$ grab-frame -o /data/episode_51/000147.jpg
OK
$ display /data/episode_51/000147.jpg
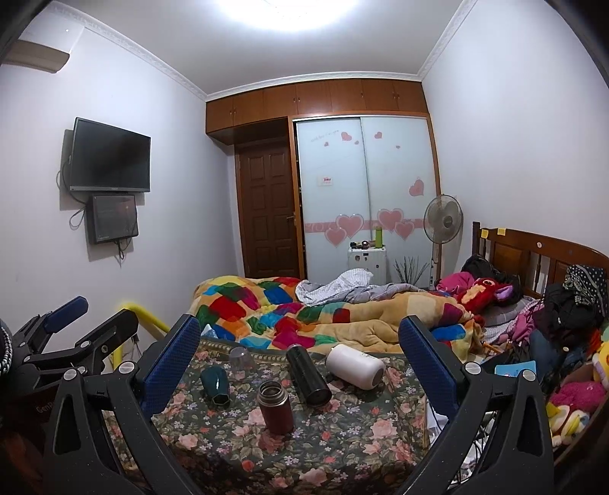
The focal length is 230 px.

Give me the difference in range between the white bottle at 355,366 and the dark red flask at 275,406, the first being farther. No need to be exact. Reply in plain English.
Around 13 cm deeper.

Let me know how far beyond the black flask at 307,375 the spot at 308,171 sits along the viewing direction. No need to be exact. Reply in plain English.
The spot at 308,171 is 181 cm farther back.

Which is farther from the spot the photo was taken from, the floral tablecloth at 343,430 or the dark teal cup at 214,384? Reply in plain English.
The dark teal cup, by depth.

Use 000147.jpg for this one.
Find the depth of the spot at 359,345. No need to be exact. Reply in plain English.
Approximately 81 cm.

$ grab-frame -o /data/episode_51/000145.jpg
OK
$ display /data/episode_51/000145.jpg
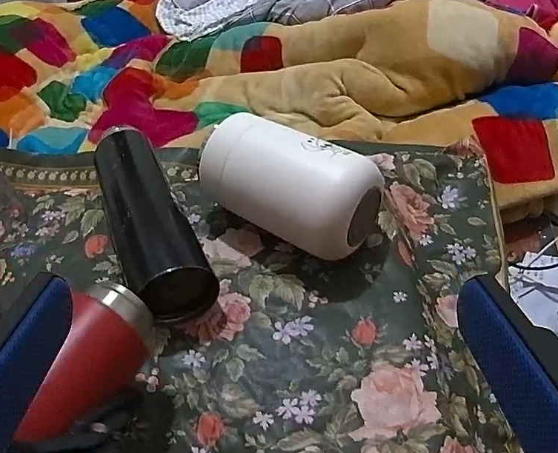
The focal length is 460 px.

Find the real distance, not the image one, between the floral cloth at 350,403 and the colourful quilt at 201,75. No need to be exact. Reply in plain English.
I get 66 cm.

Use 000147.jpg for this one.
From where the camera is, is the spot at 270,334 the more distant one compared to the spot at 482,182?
Nope.

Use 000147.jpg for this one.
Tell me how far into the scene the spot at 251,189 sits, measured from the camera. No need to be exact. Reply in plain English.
I'd say 300 cm.

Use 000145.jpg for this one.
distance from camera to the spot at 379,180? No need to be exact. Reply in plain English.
Roughly 32 cm from the viewpoint.

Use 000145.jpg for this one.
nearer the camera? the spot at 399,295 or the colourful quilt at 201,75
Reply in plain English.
The spot at 399,295 is the nearer one.

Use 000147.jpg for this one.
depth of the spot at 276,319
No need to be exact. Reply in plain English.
I'd say 107 cm.

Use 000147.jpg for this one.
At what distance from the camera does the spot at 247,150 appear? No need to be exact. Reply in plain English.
It's roughly 293 cm from the lens.

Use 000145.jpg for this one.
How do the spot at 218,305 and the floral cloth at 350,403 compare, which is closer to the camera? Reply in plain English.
The floral cloth at 350,403 is nearer.

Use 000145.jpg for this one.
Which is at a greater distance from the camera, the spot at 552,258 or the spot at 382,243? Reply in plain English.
The spot at 552,258 is the farther one.

